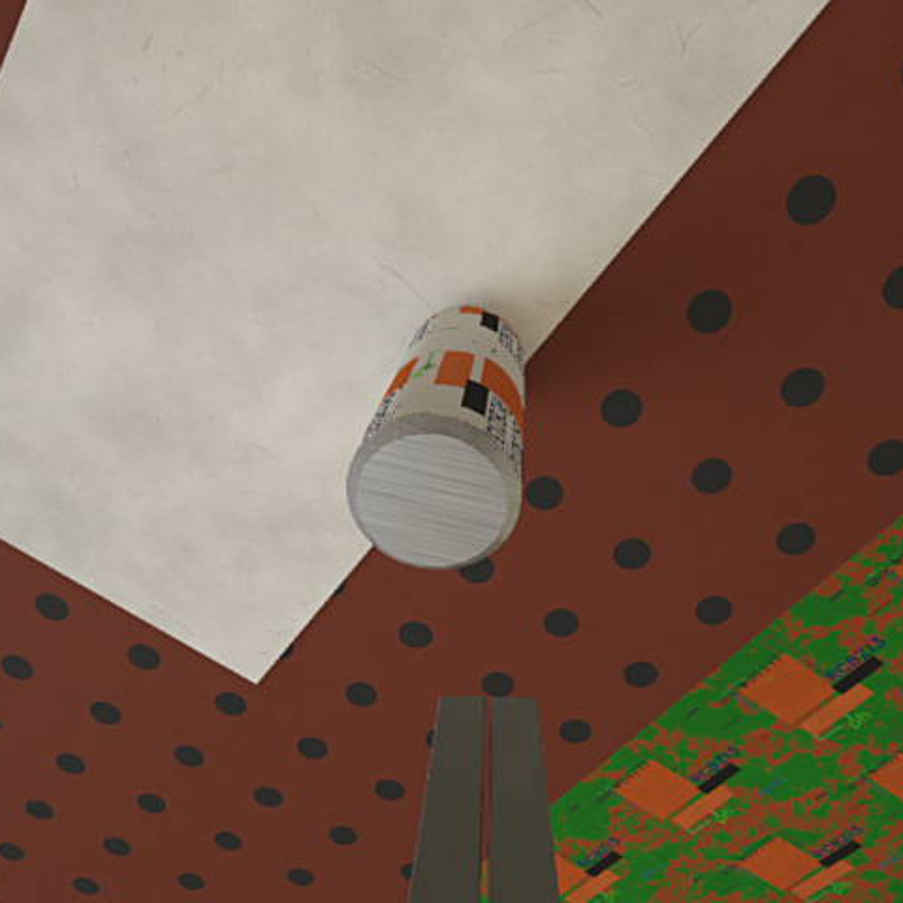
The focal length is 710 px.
To be level with the can, the gripper must still advance 106 millimeters.
The horizontal offset in the image from the tool tip to the can is 14 millimeters left.
The gripper, to aim squarely at pixel <548, 70>, must move in the image up.
